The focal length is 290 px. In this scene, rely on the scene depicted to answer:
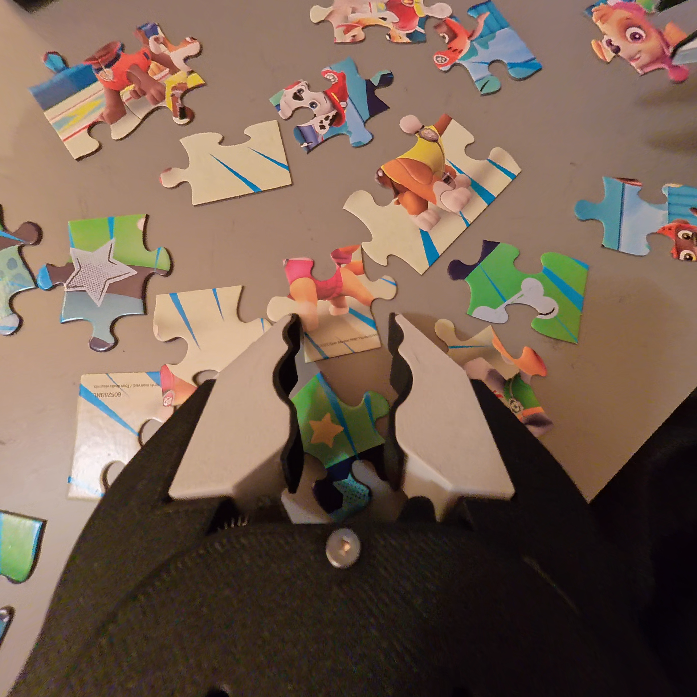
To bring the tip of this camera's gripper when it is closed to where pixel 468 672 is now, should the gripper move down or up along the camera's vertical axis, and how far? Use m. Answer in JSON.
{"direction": "down", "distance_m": 0.057}

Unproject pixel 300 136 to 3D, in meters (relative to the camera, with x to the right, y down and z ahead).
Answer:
(-0.028, -0.125, 0.172)

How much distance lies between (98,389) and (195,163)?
0.135m

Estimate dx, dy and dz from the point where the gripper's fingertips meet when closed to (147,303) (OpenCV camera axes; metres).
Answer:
(-0.106, -0.009, 0.002)

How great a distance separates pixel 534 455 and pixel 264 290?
0.137 meters

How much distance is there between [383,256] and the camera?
160mm

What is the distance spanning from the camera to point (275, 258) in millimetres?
160

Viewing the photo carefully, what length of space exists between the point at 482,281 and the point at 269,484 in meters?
0.145

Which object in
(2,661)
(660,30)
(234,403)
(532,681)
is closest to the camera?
(532,681)

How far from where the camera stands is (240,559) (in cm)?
4.9

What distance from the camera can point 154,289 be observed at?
6.16 inches

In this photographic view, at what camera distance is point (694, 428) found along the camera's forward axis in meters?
0.148

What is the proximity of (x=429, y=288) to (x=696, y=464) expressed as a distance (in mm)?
158

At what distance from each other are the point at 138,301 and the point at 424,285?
0.152m

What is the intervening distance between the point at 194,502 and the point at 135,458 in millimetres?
21

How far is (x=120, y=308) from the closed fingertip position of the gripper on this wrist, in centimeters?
12.0

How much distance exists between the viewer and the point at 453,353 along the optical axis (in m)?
0.151

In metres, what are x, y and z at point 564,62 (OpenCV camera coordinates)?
(0.134, -0.178, 0.182)

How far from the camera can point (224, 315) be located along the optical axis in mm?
154

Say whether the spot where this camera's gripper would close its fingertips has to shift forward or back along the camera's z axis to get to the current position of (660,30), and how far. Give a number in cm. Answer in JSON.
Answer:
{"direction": "forward", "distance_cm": 3.3}

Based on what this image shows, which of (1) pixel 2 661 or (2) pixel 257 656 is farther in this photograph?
(1) pixel 2 661

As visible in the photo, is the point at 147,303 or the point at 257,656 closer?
the point at 257,656

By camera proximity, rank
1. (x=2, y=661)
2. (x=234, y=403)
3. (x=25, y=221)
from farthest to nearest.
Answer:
(x=25, y=221) > (x=2, y=661) > (x=234, y=403)

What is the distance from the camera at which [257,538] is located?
5.1 cm

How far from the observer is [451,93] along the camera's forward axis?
17.8cm

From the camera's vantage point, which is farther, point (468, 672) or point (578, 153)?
point (578, 153)

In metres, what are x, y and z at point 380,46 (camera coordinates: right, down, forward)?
(0.020, -0.190, 0.184)
